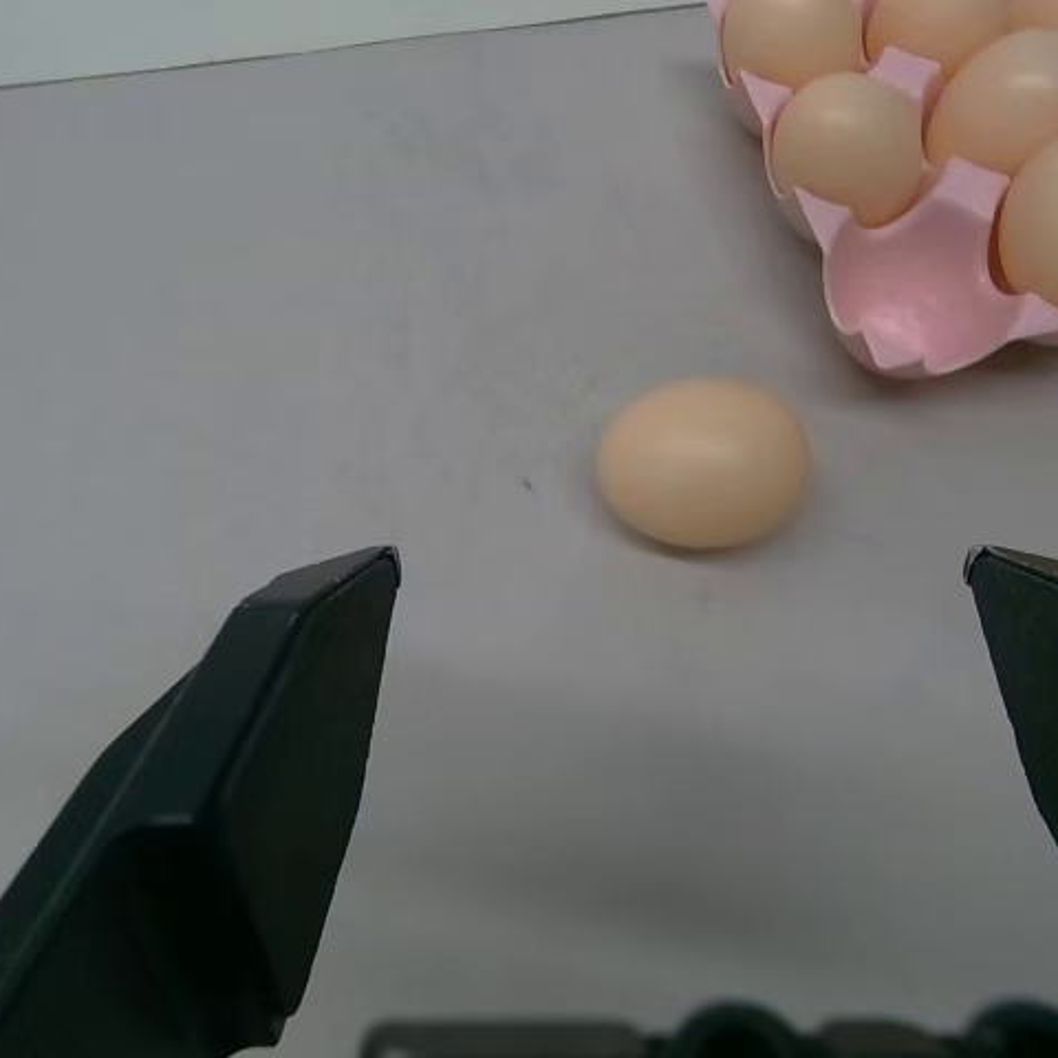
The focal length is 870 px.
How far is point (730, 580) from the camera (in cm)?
19.6
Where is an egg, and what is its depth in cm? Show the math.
Position in the image: (702, 461)
Opposite edges: (596, 463), (807, 463)
Apparent size = 807 - 596 = 211 px
Actual size ≈ 4.7 cm
Distance = focal length × actual size / apparent size = 870 × 4.7 / 211 = 19.4 cm
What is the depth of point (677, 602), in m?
0.192
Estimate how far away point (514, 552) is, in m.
0.196
